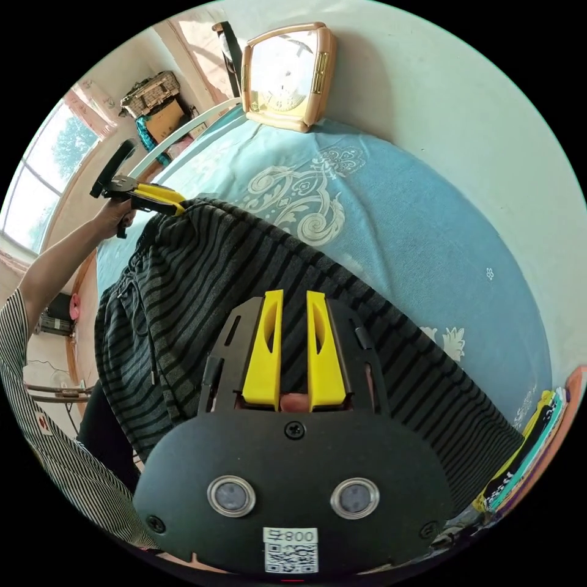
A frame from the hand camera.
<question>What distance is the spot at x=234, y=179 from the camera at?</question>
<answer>349 mm</answer>
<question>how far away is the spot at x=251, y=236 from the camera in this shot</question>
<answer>256 mm</answer>
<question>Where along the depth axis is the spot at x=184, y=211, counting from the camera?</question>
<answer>289 mm</answer>
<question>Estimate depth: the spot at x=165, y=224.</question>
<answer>301 mm</answer>
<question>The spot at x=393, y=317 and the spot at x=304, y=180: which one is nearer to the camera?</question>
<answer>The spot at x=393, y=317</answer>
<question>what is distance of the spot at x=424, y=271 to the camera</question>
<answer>225 mm</answer>
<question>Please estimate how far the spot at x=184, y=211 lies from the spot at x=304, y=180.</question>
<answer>261 mm</answer>
